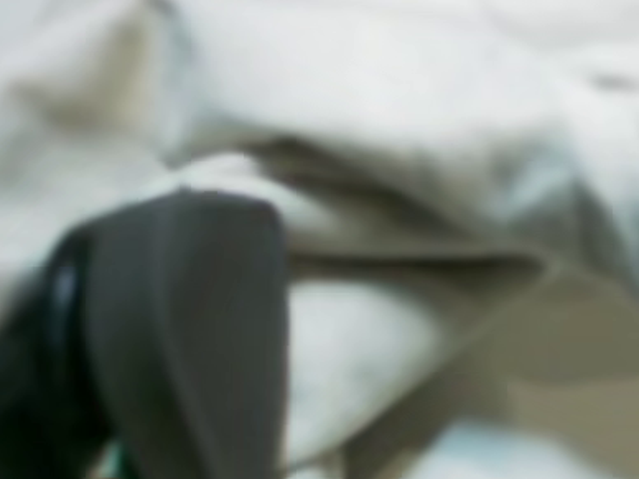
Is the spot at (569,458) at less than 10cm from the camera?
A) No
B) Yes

A)

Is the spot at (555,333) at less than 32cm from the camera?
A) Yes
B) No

A)

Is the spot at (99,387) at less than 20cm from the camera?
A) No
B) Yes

B)

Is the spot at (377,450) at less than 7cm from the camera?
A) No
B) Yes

A)

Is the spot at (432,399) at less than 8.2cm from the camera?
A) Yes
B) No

B)

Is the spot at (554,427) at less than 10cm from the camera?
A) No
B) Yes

A)

